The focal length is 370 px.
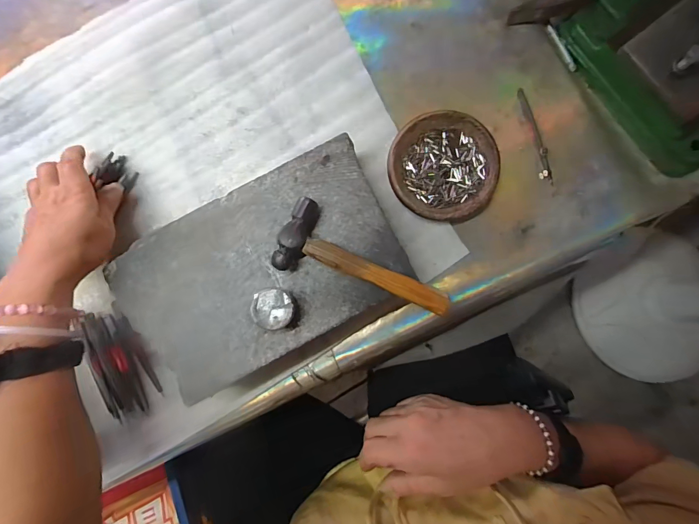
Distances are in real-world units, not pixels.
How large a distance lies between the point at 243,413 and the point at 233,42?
1.298ft

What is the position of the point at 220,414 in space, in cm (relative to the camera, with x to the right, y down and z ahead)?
(-12.9, 15.2, 36.8)

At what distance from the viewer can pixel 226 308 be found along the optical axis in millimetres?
322

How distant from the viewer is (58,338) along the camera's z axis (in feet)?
0.921

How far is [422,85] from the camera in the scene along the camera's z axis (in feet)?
1.357

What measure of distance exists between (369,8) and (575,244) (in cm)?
34.4

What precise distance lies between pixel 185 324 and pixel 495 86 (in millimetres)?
403

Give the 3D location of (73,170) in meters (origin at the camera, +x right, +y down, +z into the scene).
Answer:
(-0.256, -0.085, 0.340)

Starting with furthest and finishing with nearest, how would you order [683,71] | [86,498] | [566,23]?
[566,23], [683,71], [86,498]

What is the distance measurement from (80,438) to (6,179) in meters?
0.288

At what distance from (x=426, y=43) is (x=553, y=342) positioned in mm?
775

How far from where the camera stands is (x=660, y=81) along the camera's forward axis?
0.372 meters

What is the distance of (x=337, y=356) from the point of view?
1.234 feet

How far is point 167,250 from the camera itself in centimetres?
32.7

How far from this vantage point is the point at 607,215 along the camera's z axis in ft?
1.284

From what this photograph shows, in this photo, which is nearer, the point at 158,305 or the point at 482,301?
the point at 158,305

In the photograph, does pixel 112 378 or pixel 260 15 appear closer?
pixel 112 378

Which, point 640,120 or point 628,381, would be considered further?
point 628,381

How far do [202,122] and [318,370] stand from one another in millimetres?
291

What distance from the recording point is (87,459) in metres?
0.285

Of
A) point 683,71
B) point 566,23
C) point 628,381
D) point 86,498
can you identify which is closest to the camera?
point 86,498

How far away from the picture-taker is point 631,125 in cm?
39.8

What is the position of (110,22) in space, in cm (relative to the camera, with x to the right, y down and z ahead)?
(-25.6, -25.7, 39.3)
